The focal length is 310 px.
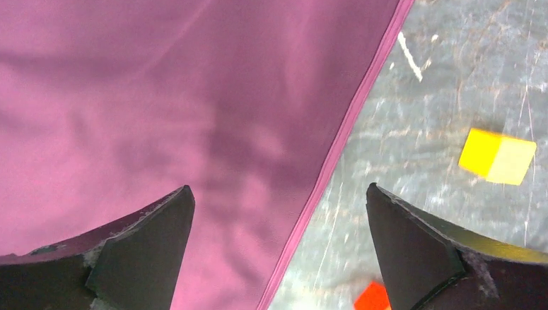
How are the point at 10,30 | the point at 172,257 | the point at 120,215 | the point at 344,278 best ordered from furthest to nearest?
the point at 344,278 → the point at 120,215 → the point at 10,30 → the point at 172,257

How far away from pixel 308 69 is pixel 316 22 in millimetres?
24

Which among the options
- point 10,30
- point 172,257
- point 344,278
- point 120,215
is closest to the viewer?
point 172,257

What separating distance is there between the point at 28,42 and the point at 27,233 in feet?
0.336

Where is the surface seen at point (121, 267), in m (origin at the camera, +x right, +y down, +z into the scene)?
(-0.042, 0.031, 0.084)

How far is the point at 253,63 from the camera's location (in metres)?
0.162

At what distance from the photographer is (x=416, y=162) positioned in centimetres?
19.4

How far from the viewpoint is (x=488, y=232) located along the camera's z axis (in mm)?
221

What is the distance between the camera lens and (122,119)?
6.35 inches

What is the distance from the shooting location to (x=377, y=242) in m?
0.134

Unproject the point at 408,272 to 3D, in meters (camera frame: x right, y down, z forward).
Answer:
(0.045, 0.040, 0.100)

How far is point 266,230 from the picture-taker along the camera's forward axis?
0.634 ft

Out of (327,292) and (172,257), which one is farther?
(327,292)

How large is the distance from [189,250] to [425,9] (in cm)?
19.6

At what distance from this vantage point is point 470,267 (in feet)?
0.218

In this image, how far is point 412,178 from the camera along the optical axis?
0.647 ft

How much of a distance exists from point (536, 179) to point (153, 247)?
255mm

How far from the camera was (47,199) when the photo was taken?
168 mm

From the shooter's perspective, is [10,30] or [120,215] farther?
[120,215]

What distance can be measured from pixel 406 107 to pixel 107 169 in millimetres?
175

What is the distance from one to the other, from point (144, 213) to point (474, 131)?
7.69 inches

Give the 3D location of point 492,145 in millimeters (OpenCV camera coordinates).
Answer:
(130, -6, 176)
